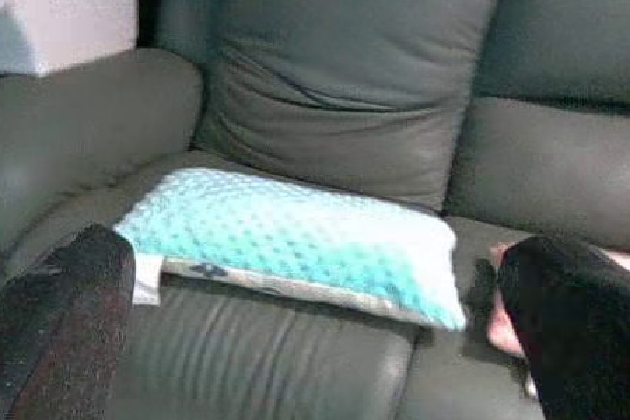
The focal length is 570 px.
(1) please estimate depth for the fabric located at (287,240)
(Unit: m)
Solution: 0.716
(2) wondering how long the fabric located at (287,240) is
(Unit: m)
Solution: 0.419
